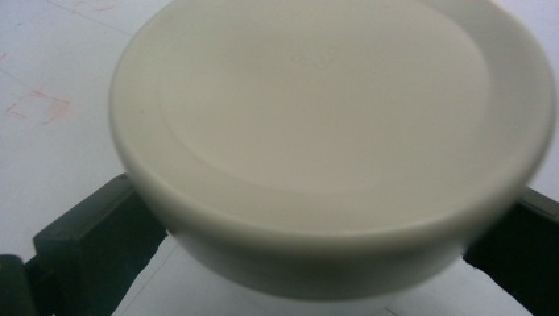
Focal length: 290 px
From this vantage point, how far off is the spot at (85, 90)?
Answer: From the lens, the spot at (85, 90) is about 22.8 cm away.
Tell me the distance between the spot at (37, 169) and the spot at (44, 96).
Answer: In the real scene, the spot at (37, 169) and the spot at (44, 96) are separated by 7.4 cm, point to point.
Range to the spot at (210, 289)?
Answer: The spot at (210, 289) is at a depth of 14.0 cm.
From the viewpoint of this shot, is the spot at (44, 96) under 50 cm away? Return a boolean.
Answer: true
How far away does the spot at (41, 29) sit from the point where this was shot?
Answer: From where the picture was taken, the spot at (41, 29) is about 28.2 cm away.
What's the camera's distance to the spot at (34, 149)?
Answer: Along the camera's viewing axis, the spot at (34, 149) is 19.7 cm out.
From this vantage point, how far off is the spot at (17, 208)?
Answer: Seen from the camera, the spot at (17, 208) lies at a depth of 17.1 cm.
